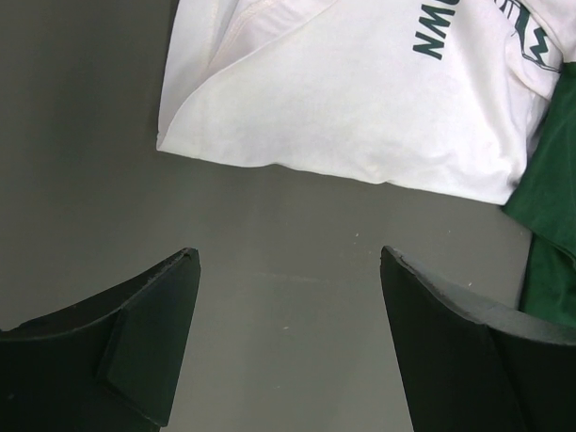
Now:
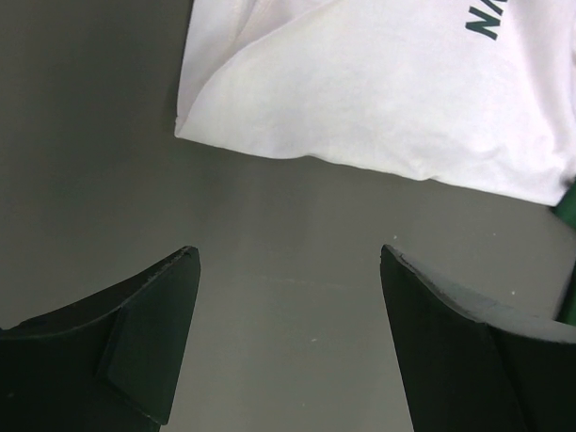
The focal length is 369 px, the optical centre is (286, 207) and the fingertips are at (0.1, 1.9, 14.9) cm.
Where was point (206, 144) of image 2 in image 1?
[184, 156]
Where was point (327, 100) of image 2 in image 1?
[290, 115]
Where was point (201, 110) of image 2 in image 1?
[178, 127]
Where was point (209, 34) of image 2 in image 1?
[185, 61]
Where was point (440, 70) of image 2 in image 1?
[392, 87]
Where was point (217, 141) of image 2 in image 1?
[194, 153]
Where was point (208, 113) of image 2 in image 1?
[185, 129]
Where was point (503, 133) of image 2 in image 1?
[451, 140]
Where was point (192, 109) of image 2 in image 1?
[171, 126]
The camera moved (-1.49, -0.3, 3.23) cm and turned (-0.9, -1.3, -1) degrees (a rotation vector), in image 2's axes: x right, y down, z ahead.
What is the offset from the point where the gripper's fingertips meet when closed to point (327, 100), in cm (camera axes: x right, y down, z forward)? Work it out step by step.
Same point in image 1: (290, 115)
Lens distortion: small
With the camera's turn undone = (290, 115) rotated by (0.9, 1.3, 1) degrees = (300, 109)
Shift in x = 300 - 327 = -27 px
Pixels from centre = 300 - 286 = 14 px
Depth = (focal length × move right - pixels from centre × move ahead) / shift = (369 × (-1.49) - 14 × 3.23) / (-27) = (-549.81 - 45.22) / (-27) = -595.03 / (-27) = 22.0 cm
Right of the camera = (x - centre x) × depth / focal length = (327 - 286) × 22.0 / 369 = 2.4 cm
Down from the camera = (y - centre y) × depth / focal length = (100 - 207) × 22.0 / 369 = -6.4 cm
From the fingertips = (right, down, depth) - fingertips = (2.4, -6.4, 22.0) - (0.1, 1.9, 14.9) = (2.3, -8.3, 7.1) cm
Is that point where the fingertips would close? no
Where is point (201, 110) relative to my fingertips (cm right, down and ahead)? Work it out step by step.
Same point in image 1: (178, 127)
Lens distortion: small
With the camera's turn undone = (178, 127) rotated by (0.9, 1.3, 1) degrees = (188, 120)
Shift in x = 188 - 201 = -13 px
Pixels from centre = 188 - 286 = -98 px
Depth = (focal length × move right - pixels from centre × move ahead) / shift = (369 × (-1.49) - (-98) × 3.23) / (-13) = (-549.81 - (-316.54)) / (-13) = -233.27 / (-13) = 17.9 cm
Right of the camera = (x - centre x) × depth / focal length = (201 - 286) × 17.9 / 369 = -4.1 cm
Down from the camera = (y - centre y) × depth / focal length = (110 - 207) × 17.9 / 369 = -4.7 cm
From the fingertips = (right, down, depth) - fingertips = (-4.1, -4.7, 17.9) - (0.1, 1.9, 14.9) = (-4.2, -6.6, 3.0) cm
Is that point where the fingertips would close? no
